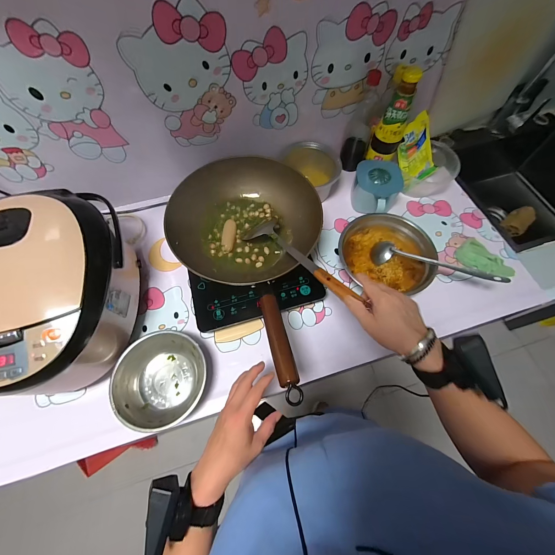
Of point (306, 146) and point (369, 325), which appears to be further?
point (306, 146)

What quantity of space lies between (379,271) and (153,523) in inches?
21.90

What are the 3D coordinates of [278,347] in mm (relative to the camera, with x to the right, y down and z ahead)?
(1, 110, 411)

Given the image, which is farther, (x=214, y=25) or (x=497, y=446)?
(x=214, y=25)

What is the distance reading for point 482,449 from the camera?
0.329 metres

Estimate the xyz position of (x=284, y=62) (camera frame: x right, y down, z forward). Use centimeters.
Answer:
(1.4, -43.8, 53.5)

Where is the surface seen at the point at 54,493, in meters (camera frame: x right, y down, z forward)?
(-1.088, 1.052, 1.281)

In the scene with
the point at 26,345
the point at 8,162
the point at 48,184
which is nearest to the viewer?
the point at 26,345

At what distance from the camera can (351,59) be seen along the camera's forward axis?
565 mm

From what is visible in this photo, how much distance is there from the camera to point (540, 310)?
1212mm

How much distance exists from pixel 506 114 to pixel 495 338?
116.2cm

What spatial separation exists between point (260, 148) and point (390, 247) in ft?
1.496

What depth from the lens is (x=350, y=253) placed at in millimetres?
623

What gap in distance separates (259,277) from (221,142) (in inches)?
16.73

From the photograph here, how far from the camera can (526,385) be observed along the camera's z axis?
1.417 m

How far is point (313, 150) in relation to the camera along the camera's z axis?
0.690m

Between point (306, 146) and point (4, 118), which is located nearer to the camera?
point (4, 118)

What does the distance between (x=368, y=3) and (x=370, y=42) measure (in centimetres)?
6.6

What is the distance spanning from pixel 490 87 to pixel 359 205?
0.502 metres

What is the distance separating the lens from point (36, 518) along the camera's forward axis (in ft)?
3.930

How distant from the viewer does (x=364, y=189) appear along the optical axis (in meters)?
0.645

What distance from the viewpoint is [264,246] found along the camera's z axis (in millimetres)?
608

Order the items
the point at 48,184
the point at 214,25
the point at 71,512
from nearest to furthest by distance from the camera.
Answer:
1. the point at 214,25
2. the point at 48,184
3. the point at 71,512
